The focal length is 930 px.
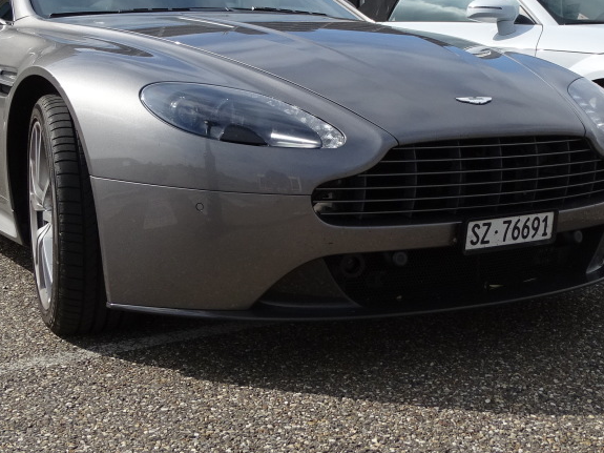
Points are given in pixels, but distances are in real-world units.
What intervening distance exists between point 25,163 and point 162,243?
1.00m

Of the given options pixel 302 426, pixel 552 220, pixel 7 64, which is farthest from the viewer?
pixel 7 64

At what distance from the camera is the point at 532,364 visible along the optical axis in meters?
2.64

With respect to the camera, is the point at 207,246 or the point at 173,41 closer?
the point at 207,246

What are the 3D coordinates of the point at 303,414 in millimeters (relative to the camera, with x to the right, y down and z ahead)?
(3, 457, 2330)

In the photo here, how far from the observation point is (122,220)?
2.52m

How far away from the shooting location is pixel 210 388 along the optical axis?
2.50m

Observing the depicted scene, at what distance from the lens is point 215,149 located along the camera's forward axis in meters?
2.39

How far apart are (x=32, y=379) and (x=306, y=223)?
2.84ft

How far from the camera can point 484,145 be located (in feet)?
8.30

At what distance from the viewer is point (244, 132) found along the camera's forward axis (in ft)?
7.91

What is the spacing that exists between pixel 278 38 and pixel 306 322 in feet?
3.17

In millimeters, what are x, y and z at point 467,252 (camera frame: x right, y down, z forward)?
(447, 69, 2517)

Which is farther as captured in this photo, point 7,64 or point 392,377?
point 7,64

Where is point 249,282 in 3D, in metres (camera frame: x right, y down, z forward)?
(-0.14, 0.14, 2.43)

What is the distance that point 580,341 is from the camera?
2.83m

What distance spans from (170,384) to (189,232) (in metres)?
0.42

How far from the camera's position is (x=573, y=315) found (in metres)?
3.10

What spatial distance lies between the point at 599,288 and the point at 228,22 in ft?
5.46

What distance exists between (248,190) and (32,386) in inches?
30.8

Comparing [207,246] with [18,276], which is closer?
[207,246]

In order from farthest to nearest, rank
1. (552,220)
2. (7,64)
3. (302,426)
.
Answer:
1. (7,64)
2. (552,220)
3. (302,426)

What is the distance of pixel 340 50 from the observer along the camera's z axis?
116 inches
